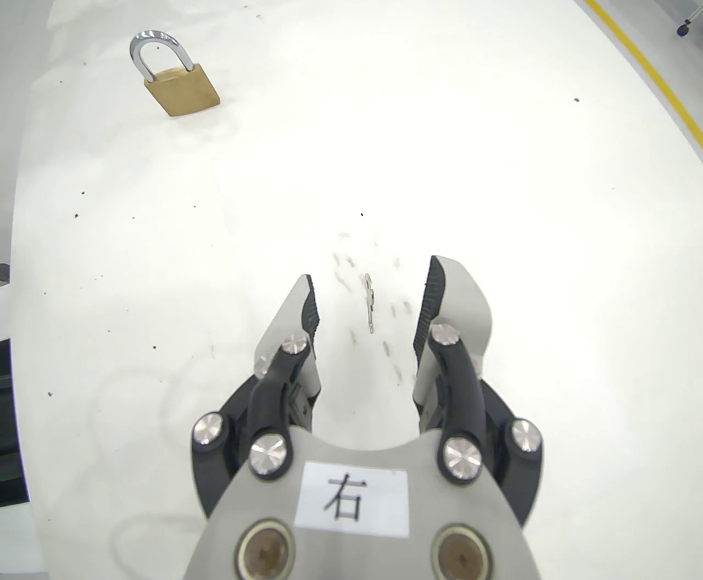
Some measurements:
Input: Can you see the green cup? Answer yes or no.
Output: no
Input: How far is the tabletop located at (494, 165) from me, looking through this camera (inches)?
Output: 7.5 inches
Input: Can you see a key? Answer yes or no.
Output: yes
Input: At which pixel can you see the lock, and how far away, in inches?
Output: (183, 94), 7.9 inches
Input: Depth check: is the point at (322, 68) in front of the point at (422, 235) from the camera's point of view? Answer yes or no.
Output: no
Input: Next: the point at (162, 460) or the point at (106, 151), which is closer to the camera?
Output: the point at (162, 460)
